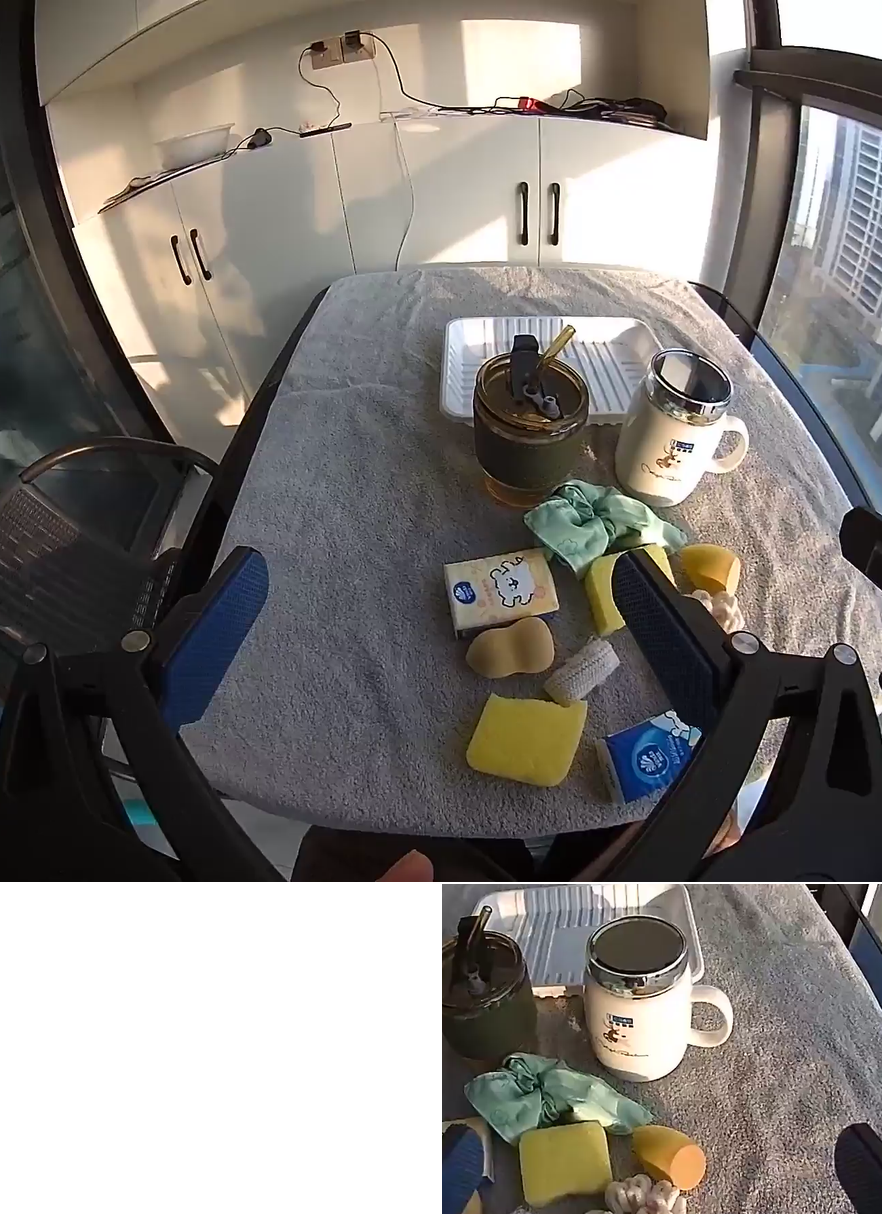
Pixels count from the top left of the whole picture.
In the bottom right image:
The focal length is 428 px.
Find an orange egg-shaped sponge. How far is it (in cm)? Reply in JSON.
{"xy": [670, 1155], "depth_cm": 28.7}
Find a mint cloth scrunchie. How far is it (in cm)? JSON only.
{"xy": [545, 1089], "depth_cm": 31.8}
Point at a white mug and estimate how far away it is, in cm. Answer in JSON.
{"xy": [639, 1009], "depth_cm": 30.9}
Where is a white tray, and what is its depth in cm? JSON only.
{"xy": [545, 919], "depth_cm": 54.1}
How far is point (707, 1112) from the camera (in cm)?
34.9
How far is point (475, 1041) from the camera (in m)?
0.319
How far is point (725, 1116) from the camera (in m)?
0.346
